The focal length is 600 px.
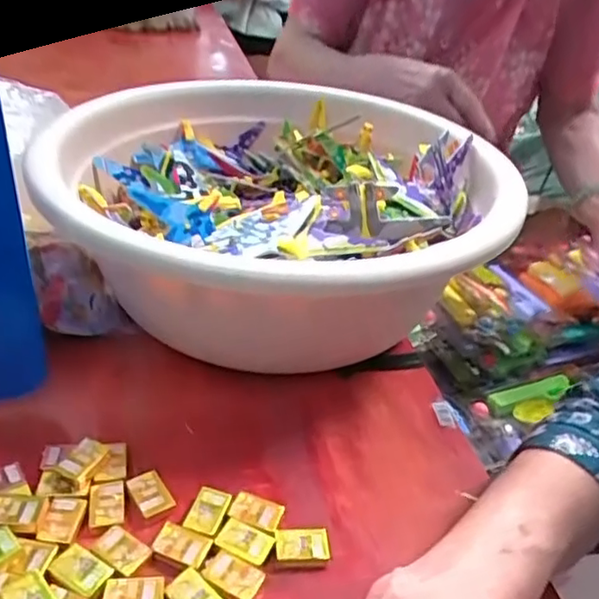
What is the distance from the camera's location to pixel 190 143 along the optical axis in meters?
0.505

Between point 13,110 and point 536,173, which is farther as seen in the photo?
point 536,173

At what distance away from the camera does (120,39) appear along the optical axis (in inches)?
42.91

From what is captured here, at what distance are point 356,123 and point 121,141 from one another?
196mm

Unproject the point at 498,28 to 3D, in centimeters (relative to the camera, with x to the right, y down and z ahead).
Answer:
(26.1, -35.6, 78.8)

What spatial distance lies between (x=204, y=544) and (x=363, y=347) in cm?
15.3

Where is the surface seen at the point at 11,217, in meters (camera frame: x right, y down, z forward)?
(-0.139, -0.040, 0.289)

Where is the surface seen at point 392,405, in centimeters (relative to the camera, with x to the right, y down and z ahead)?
(6.0, 6.8, 38.6)

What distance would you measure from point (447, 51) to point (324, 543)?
70.4 centimetres

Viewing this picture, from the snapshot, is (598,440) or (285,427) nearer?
(598,440)

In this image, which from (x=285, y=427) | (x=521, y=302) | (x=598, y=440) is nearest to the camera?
(x=598, y=440)

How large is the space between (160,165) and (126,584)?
0.292 m

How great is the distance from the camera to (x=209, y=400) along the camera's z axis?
372mm

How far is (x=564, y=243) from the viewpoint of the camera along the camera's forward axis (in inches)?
33.37

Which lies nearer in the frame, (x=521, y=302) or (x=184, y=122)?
(x=184, y=122)

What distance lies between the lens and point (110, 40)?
42.23 inches

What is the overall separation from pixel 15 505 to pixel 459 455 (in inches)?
9.44

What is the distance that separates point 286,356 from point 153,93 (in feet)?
0.863

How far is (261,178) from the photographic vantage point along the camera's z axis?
20.63 inches

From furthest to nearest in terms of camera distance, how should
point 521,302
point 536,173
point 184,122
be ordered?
point 536,173, point 521,302, point 184,122

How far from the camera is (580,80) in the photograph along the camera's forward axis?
829 millimetres

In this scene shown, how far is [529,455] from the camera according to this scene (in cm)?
29.0

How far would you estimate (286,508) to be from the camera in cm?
30.6
